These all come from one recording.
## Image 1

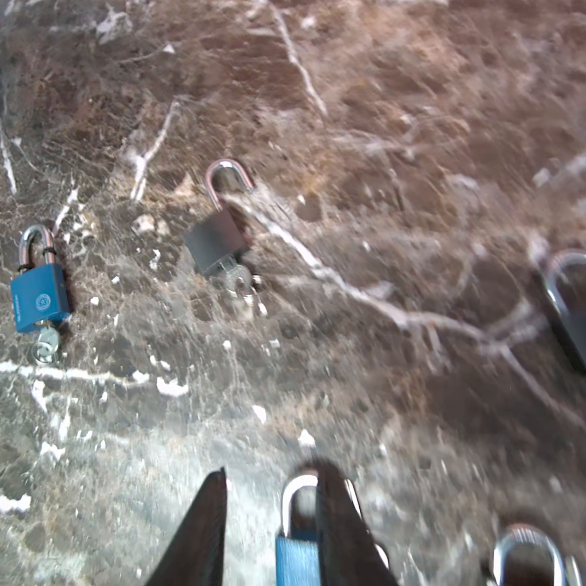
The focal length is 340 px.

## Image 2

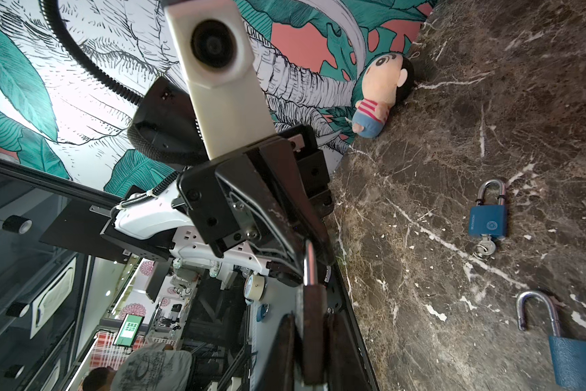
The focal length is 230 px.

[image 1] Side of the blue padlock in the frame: left.
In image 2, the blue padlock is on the right.
